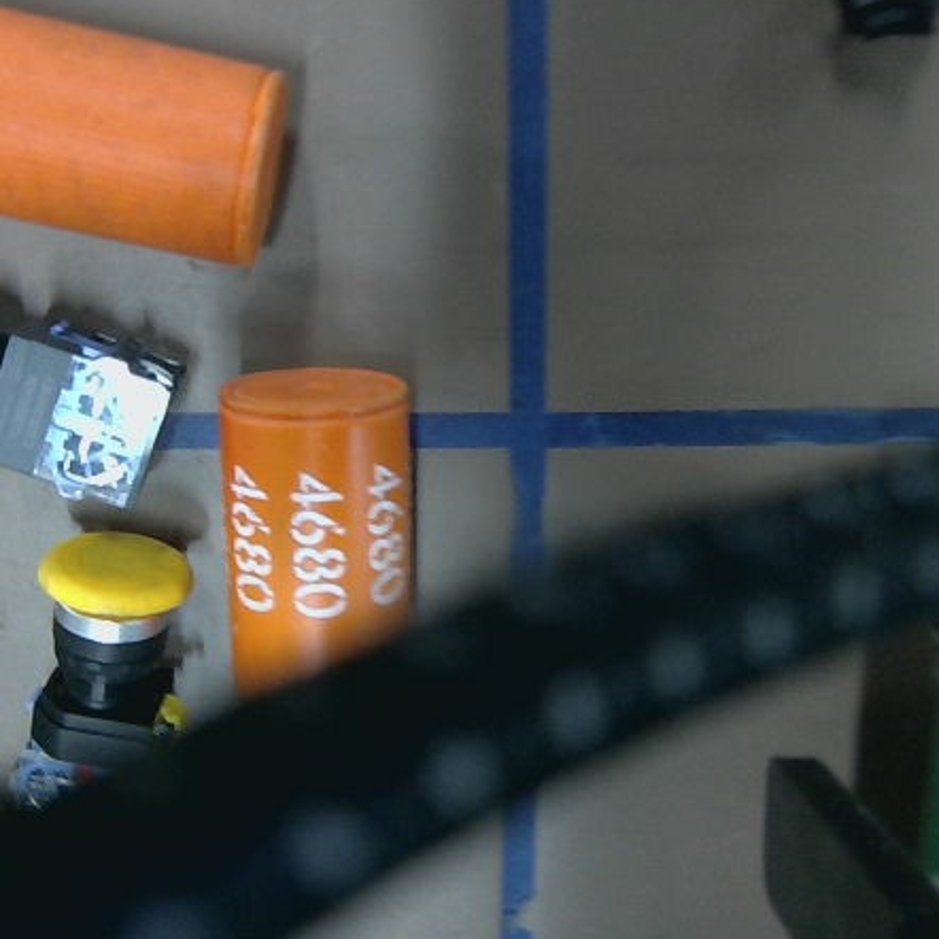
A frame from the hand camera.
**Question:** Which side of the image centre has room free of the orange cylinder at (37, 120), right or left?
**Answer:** right

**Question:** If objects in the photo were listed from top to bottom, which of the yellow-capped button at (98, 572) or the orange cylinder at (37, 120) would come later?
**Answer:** the yellow-capped button

